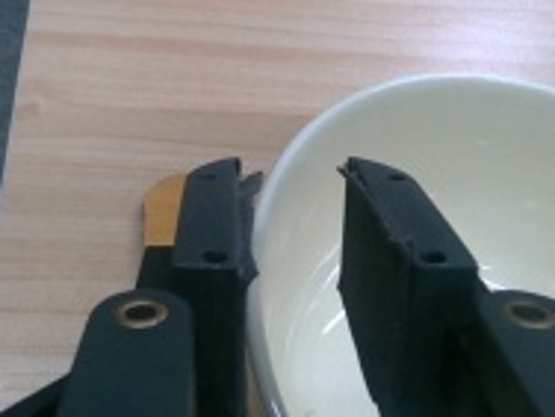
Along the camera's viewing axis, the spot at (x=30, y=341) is 16.3 cm out.
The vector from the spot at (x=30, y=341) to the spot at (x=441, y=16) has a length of 21.7 cm.
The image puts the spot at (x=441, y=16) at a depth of 28.3 cm.
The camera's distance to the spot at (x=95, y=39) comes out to 23.0 cm.
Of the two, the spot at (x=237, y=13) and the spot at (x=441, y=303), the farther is the spot at (x=237, y=13).
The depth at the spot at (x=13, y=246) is 17.7 cm.
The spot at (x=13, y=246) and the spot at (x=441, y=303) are 13.7 cm apart.
